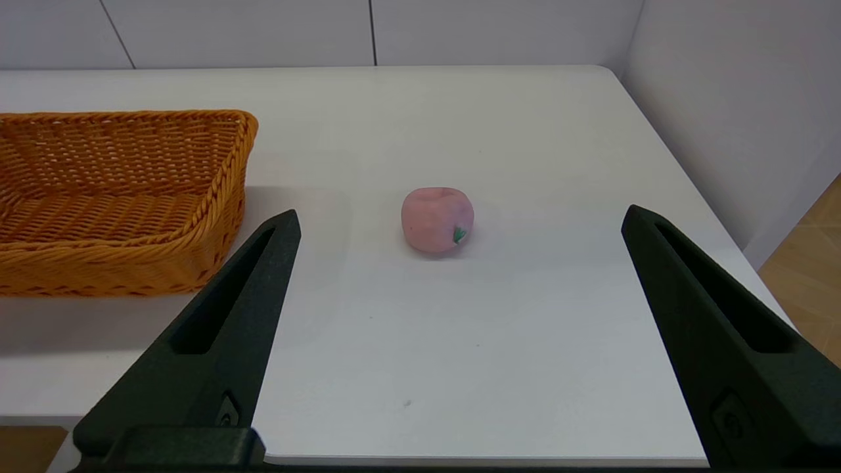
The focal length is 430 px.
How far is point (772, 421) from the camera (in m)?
0.067
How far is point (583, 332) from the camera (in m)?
0.328
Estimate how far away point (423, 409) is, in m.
0.290
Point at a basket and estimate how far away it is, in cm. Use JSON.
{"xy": [124, 198], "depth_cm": 45.6}
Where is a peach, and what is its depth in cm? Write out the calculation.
Location: (437, 219)
Opposite edges: (401, 222), (473, 222)
Size in the image = 473 - 401 = 72 px
Real size ≈ 6.3 cm
Distance from the camera = focal length · real size / size in the image = 430 · 6.3 / 72 = 37.6 cm
